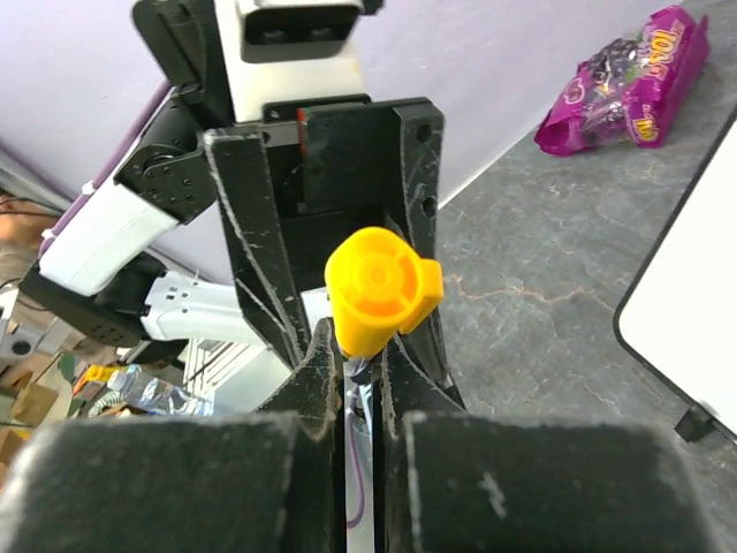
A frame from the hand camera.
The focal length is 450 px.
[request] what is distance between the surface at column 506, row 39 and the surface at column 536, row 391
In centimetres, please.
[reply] They're about 49.6 centimetres apart.
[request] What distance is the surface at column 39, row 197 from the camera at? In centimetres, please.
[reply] Approximately 62.6 centimetres.
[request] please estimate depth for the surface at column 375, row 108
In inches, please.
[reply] Looks like 7.5 inches.
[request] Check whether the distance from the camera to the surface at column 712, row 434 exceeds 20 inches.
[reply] no
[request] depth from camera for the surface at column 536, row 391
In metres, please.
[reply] About 0.446 metres.
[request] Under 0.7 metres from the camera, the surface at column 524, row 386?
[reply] yes
